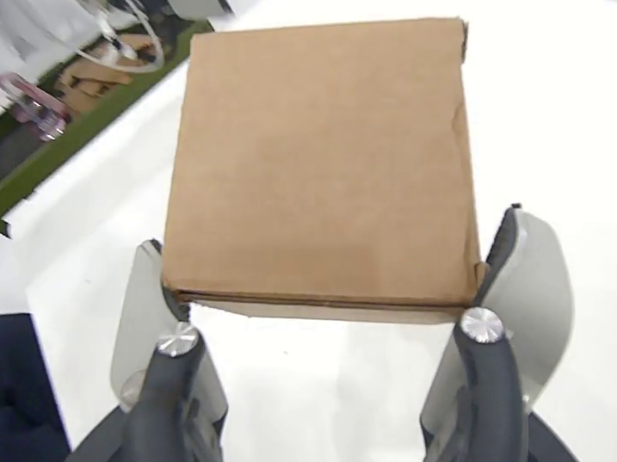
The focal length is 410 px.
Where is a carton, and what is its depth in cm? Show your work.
Location: (321, 163)
Endpoints: (173, 170), (472, 170)
Apparent size = 472 - 173 = 299 px
Real size ~ 7.7 cm
Depth = focal length * real size / apparent size = 410 * 7.7 / 299 = 10.6 cm
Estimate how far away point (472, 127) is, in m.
0.341
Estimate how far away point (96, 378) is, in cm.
34.1
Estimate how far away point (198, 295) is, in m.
0.103
